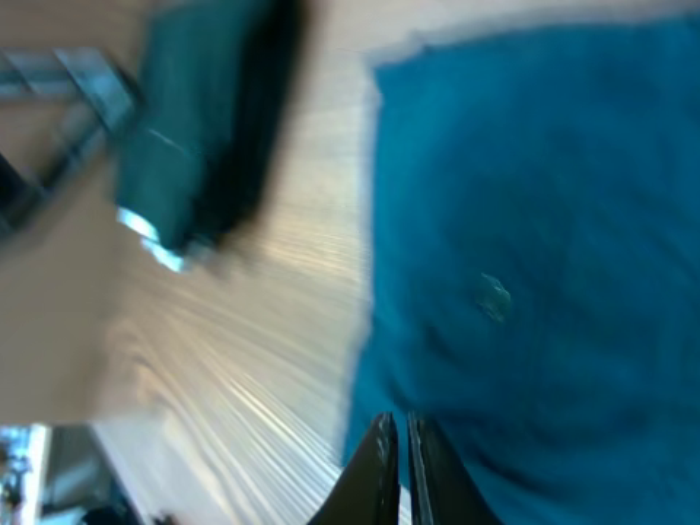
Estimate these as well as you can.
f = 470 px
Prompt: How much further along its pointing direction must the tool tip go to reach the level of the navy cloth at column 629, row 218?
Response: 112 mm.

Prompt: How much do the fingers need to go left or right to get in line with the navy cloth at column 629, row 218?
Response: Right by 88 mm.

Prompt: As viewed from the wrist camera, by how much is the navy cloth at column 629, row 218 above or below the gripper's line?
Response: Up by 7 mm.

